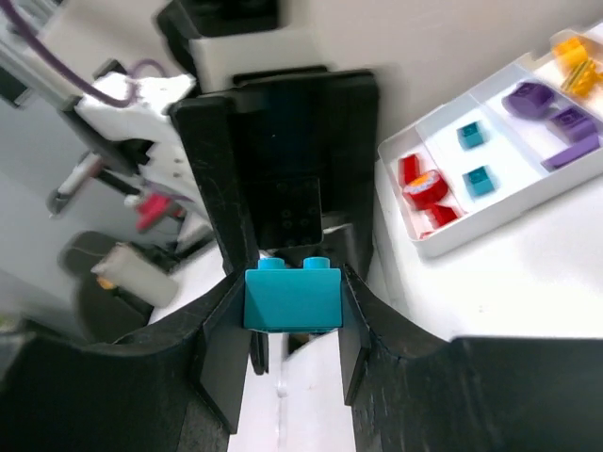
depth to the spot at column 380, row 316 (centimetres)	9
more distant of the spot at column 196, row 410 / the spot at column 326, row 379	spot at column 326, row 379
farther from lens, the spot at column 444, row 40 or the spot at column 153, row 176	spot at column 444, row 40
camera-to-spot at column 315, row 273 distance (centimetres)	12
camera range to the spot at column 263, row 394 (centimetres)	55
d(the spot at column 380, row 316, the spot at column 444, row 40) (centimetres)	69
